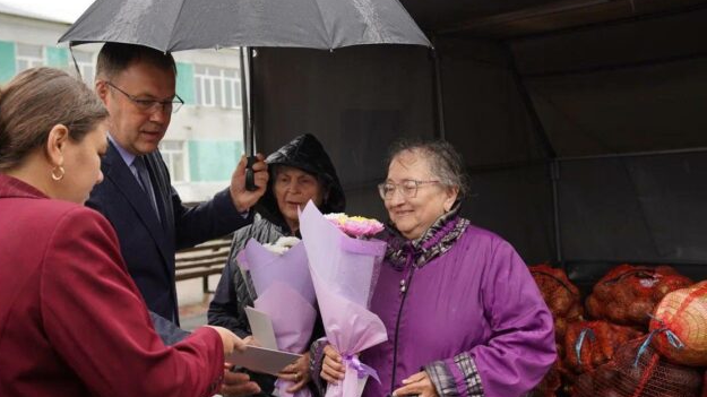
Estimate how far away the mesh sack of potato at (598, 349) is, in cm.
336.9
